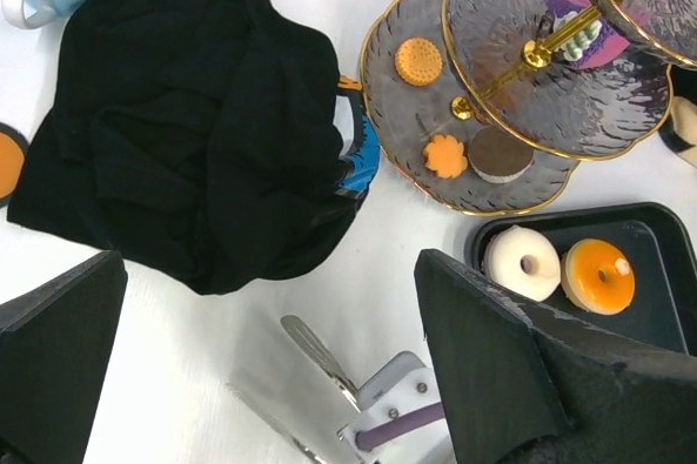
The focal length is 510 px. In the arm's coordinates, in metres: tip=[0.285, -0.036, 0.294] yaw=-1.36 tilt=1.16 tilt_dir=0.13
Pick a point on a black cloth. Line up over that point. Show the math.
Black cloth: pixel (182, 172)
Where the gripper would land: (208, 310)
Gap right in the picture ~ -0.026 m
Gap up in the picture ~ 0.102 m
Picture right, in the arm's axes = (cos(yaw), sin(yaw)) = (cos(-1.36), sin(-1.36)) = (0.209, -0.978)
Picture up, in the arm's axes = (-sin(yaw), cos(yaw)) = (0.978, 0.209)
Move = gap right * picture right + gap up * picture up = -0.026 * (0.209, -0.978) + 0.102 * (0.978, 0.209) = (0.094, 0.047) m
New position = tip + move = (0.285, -0.036) + (0.094, 0.047) = (0.379, 0.011) m
Distance to move = sqrt(0.094**2 + 0.047**2) = 0.105 m
Lined up before moving (within 0.02 m)? 0.105 >= 0.02, so no
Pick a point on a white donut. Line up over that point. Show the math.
White donut: pixel (522, 263)
Where the gripper would land: (208, 310)
Gap right in the picture ~ 0.285 m
Gap up in the picture ~ 0.042 m
Picture right, in the arm's axes = (cos(yaw), sin(yaw)) = (cos(-1.36), sin(-1.36)) = (0.209, -0.978)
Picture up, in the arm's axes = (-sin(yaw), cos(yaw)) = (0.978, 0.209)
Move = gap right * picture right + gap up * picture up = 0.285 * (0.209, -0.978) + 0.042 * (0.978, 0.209) = (0.101, -0.270) m
New position = tip + move = (0.285, -0.036) + (0.101, -0.270) = (0.386, -0.306) m
Distance to move = sqrt(0.101**2 + (-0.270)**2) = 0.288 m
Lined up before moving (within 0.02 m)? 0.288 >= 0.02, so no
